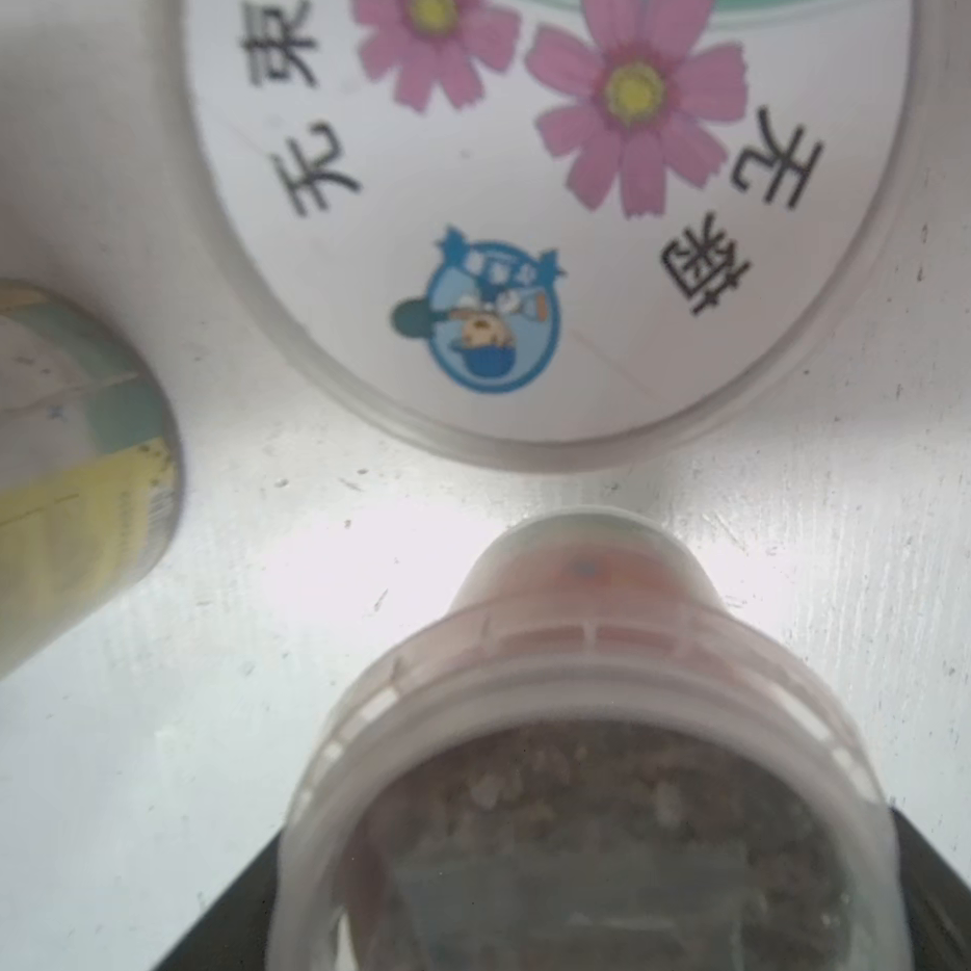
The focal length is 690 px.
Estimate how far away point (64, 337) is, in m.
0.156
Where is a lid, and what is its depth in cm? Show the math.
Position in the image: (546, 29)
Endpoints: (194, 128), (897, 128)
Size in the image = 897 - 194 = 703 px
Real size ~ 7.3 cm
Distance from the camera = focal length * real size / size in the image = 690 * 7.3 / 703 = 7.2 cm
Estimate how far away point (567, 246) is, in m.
0.075
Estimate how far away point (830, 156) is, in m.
0.072
